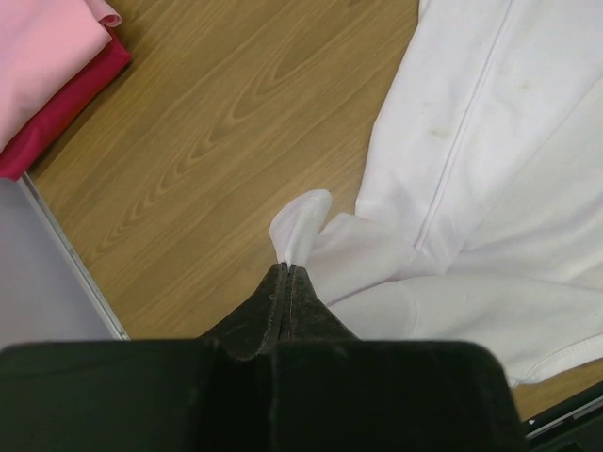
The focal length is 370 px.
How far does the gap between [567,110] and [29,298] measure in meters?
0.563

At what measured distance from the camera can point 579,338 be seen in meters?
0.294

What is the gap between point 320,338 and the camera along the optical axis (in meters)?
0.076

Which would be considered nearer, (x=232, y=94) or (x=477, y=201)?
(x=477, y=201)

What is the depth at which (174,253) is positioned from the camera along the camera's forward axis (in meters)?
0.401

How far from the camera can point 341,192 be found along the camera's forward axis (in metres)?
0.350

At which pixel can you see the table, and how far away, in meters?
[217, 141], 0.382 meters

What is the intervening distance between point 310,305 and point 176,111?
1.171 feet

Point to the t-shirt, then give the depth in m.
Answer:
(490, 169), 0.314 m

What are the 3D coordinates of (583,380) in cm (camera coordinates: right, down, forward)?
(23.3, 12.5, 30.4)

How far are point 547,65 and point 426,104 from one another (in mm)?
99

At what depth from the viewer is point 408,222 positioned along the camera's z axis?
33.3 centimetres

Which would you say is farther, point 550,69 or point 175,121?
point 175,121

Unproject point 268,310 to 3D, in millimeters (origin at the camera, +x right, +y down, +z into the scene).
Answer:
(-9, 20, 95)

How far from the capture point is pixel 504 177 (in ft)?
1.022

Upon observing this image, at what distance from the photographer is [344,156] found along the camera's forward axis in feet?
1.143

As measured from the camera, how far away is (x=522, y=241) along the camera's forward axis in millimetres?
310

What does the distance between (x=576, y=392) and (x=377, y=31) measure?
1.174 feet

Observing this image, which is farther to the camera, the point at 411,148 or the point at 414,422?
the point at 411,148
